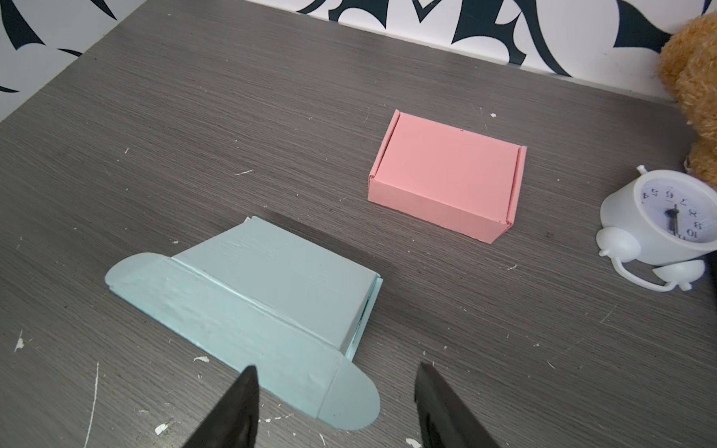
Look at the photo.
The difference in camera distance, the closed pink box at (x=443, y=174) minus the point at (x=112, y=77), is -0.164 m.
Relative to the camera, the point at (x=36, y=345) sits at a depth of 0.277 m.
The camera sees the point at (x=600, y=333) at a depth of 0.275 m.
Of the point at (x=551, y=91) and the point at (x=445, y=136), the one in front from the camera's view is the point at (x=445, y=136).
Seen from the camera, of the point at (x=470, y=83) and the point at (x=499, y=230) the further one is the point at (x=470, y=83).
